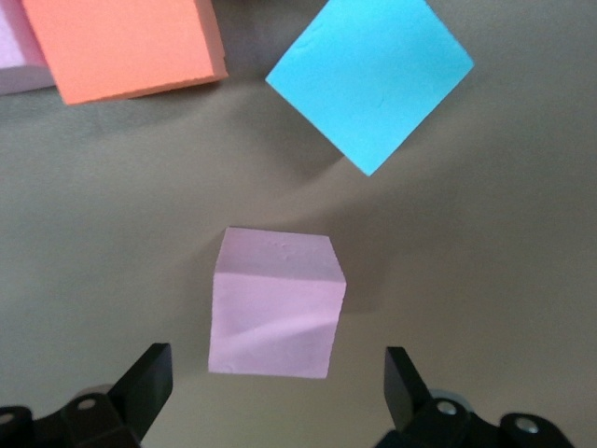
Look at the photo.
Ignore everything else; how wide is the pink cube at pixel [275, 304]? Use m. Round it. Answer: 0.06m
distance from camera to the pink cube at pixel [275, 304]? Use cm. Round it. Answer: 18cm
